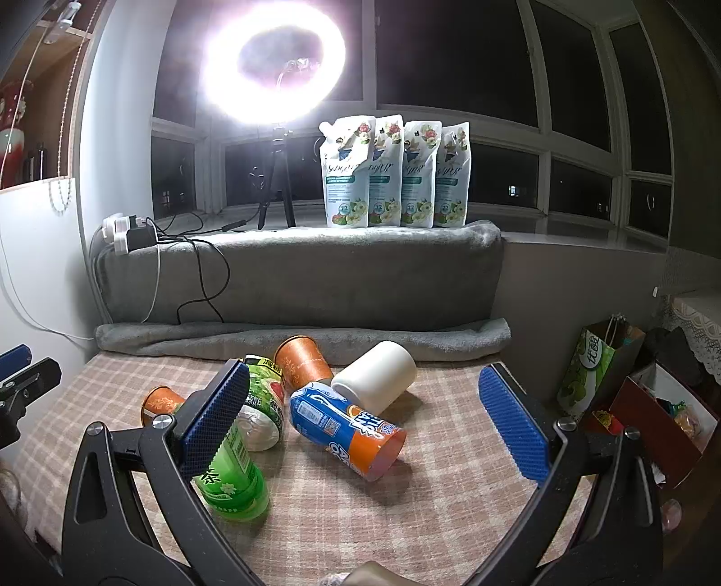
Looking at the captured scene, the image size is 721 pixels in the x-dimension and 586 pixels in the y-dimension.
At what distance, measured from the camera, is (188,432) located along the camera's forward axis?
0.061 m

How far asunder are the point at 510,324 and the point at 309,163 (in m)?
0.990

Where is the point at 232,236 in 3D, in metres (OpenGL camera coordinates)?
(-0.217, 0.081, -0.425)

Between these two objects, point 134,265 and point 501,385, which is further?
point 134,265

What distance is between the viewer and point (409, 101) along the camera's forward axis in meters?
0.995

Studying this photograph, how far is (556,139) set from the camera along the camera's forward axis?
3.311 feet

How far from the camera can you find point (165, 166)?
77.2cm

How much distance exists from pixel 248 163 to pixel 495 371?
1251mm

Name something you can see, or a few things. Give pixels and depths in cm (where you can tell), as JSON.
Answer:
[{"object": "white cup", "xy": [375, 375], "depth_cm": 30.3}, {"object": "blue-orange cup", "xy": [347, 428], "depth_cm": 23.5}, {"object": "ring light", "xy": [275, 64]}, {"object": "box", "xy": [649, 401]}]

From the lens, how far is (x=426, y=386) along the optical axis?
14.49 inches

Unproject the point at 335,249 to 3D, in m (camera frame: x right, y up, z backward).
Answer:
(-0.039, 0.054, -0.412)

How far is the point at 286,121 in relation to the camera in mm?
436

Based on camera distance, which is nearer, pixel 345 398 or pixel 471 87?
pixel 345 398

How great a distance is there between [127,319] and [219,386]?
57.5cm

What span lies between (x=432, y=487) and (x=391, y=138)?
1.768 feet

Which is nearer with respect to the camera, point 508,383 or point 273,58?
point 508,383

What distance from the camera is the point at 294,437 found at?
0.931 feet

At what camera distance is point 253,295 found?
430 mm
